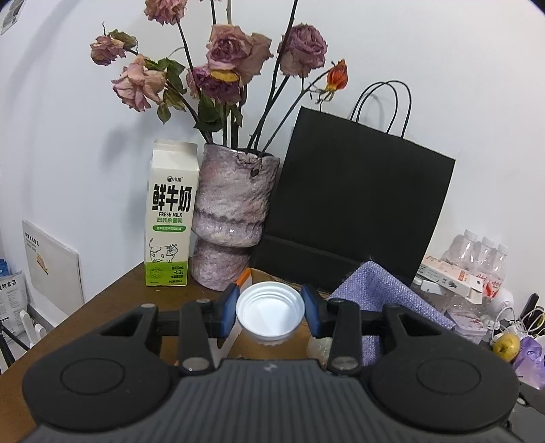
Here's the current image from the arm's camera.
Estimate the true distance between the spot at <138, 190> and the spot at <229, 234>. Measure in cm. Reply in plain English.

Just about 30 cm.

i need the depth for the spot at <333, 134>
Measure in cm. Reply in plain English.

Roughly 34 cm from the viewpoint.

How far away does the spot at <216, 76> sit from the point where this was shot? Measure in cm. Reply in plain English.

It's roughly 24 cm from the lens.

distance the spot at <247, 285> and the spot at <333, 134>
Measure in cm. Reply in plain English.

Best guess: 25 cm.

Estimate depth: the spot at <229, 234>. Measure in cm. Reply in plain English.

Roughly 38 cm.

